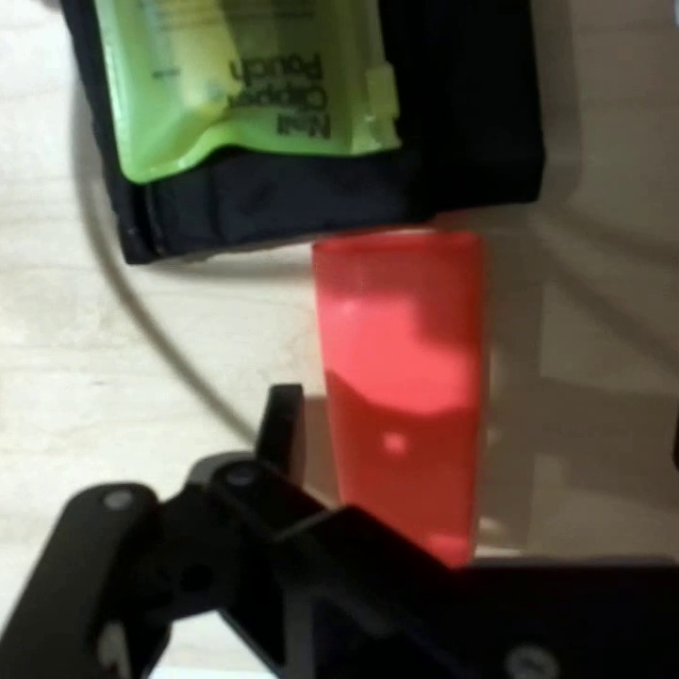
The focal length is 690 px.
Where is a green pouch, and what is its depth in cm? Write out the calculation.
Location: (254, 74)
Opposite edges: (110, 93), (384, 57)
Apparent size = √((384 − 110)² + (93 − 57)²) = 276 px
True size ≈ 5.8 cm
Depth = focal length × true size ÷ apparent size = 690 × 5.8 ÷ 276 = 14.5 cm
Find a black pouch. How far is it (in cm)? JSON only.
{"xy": [254, 199], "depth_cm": 15.6}
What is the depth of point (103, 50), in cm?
14.4
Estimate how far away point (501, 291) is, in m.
0.18
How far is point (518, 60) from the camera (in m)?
0.16
